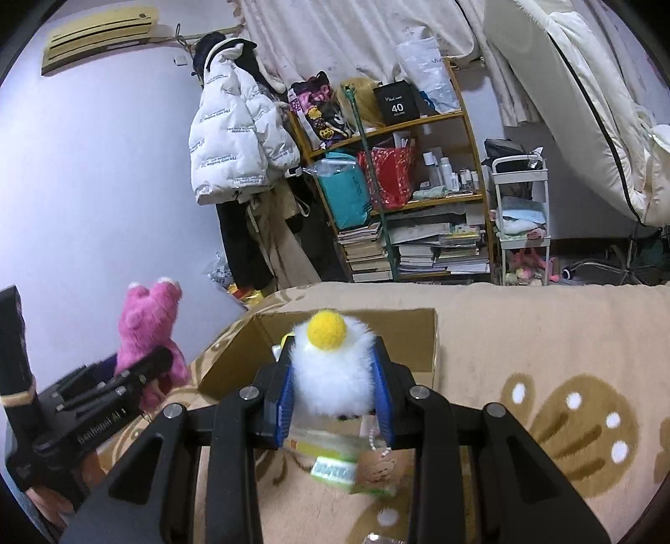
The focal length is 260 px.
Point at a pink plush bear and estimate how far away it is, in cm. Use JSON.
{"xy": [150, 312], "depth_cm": 16.1}
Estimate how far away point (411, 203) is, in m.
0.98
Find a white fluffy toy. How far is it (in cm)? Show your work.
Pixel: (331, 354)
Endpoints: (291, 363), (371, 364)
Apparent size = sqrt((371 - 291)**2 + (364 - 363)**2) = 80 px
Physical size ~ 3.3 cm
Distance from the camera = focal length * physical size / apparent size = 260 * 3.3 / 80 = 10.7 cm
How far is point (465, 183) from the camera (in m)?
0.90
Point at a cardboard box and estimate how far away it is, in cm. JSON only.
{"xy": [408, 333], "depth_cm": 27.5}
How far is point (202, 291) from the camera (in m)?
1.22
